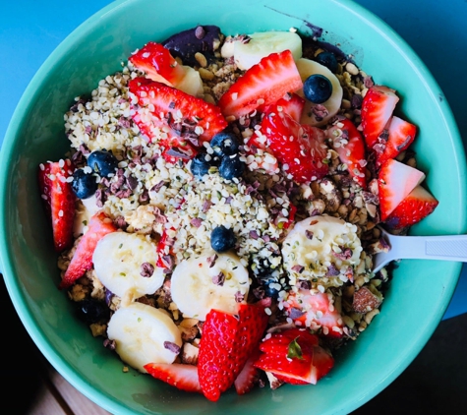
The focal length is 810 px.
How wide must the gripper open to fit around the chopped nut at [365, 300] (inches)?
0.4 inches
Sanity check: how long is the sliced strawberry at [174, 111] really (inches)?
1.5 inches
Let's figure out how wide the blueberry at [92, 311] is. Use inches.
0.5 inches
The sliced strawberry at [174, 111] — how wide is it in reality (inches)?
0.8 inches
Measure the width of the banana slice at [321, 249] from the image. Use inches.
1.2 inches
